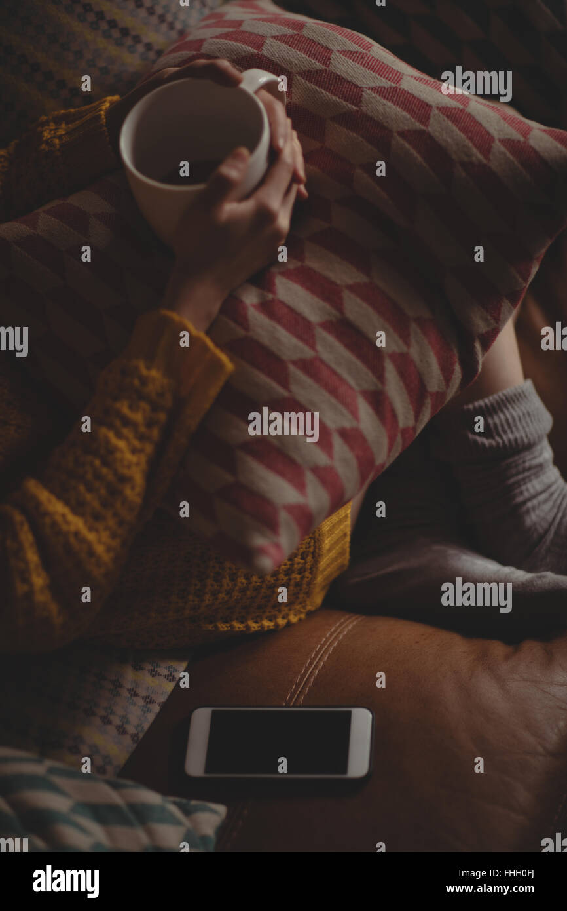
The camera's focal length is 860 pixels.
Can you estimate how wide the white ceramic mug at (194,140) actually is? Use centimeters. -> About 11.8 centimeters, judging by the image.
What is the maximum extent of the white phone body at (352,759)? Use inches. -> About 5.4 inches.
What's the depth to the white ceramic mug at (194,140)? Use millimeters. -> I'd estimate 571 millimeters.
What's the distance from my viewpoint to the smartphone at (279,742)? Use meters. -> It's about 0.653 meters away.
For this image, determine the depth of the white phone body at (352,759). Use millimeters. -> Close to 633 millimeters.
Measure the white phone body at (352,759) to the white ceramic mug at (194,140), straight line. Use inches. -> roughly 17.7 inches
